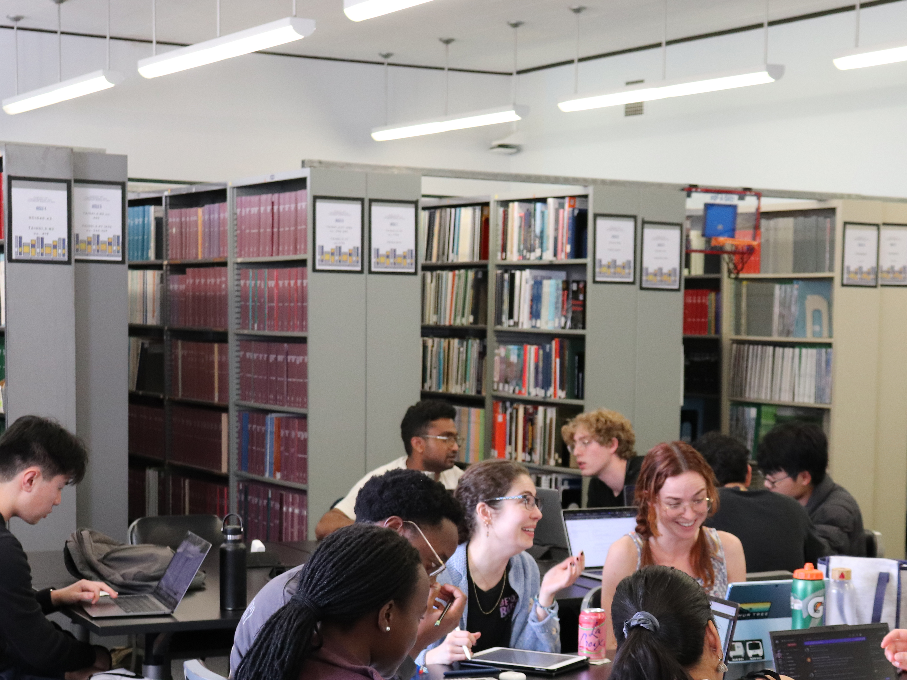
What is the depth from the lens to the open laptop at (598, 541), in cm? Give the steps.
Edge pixels: (564, 522), (636, 522)
Physical span parallel to the image plane ≈ 25.5 cm
Span in pixels = 636 - 564 = 72 px
Focal length ≈ 1280 px
Distance = focal length × physical span / span in pixels = 1280 × 25.5 / 72 = 453.3 cm
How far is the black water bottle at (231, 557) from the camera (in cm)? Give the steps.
Edge pixels: (233, 513), (232, 611)
Physical span parallel to the image plane ≈ 28.4 cm
Span in pixels = √((233 - 232)² + (611 - 513)²) = 98 px
Distance = focal length × physical span / span in pixels = 1280 × 28.4 / 98 = 370.9 cm
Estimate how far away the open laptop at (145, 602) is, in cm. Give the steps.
Edge pixels: (94, 617), (202, 538)
Physical span parallel to the image plane ≈ 40.4 cm
Span in pixels = √((202 - 94)² + (617 - 538)²) = 134 px
Distance = focal length × physical span / span in pixels = 1280 × 40.4 / 134 = 385.9 cm
